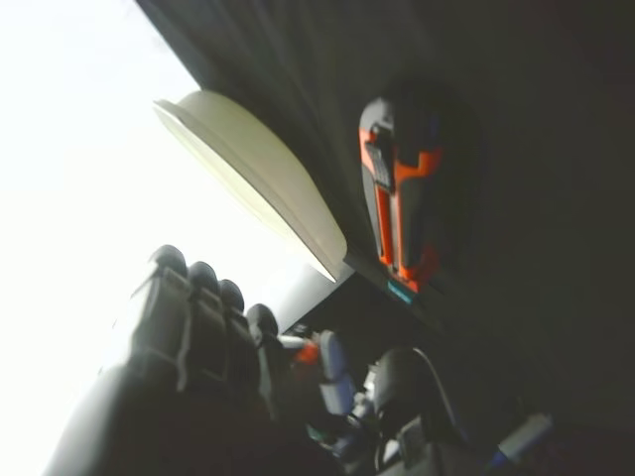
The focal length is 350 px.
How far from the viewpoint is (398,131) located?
10.0 centimetres

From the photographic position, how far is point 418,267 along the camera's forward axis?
176 mm

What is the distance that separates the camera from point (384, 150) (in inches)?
4.27

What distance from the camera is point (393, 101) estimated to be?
95 mm

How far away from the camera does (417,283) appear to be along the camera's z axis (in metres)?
0.189

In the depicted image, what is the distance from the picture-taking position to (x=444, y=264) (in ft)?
0.647

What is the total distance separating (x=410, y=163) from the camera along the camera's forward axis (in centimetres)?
10.7
